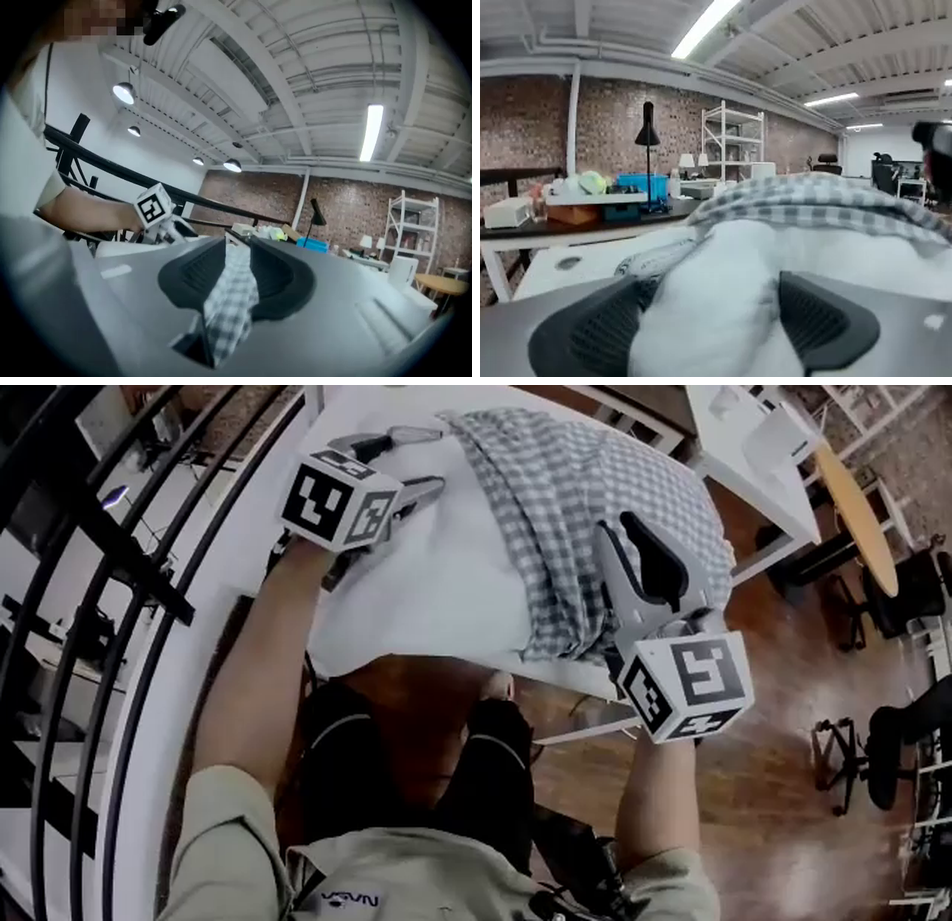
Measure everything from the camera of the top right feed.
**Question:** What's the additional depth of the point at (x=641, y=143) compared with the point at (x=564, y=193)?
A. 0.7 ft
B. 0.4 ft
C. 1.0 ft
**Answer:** C

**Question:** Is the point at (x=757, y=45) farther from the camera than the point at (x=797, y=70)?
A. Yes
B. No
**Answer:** B

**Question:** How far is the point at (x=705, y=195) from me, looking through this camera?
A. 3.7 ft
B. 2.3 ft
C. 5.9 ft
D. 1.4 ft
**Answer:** A

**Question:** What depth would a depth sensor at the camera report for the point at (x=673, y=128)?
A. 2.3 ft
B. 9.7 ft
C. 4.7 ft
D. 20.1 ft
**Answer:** B

